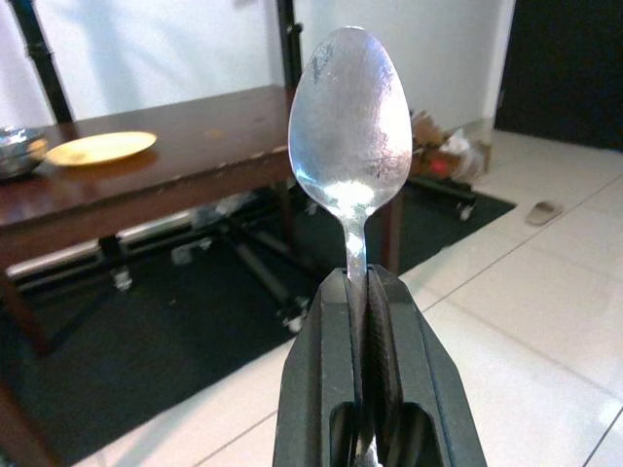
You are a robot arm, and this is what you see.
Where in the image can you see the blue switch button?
not in the image
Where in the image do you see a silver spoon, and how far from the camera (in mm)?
350,126, 123mm
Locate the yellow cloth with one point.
not in the image
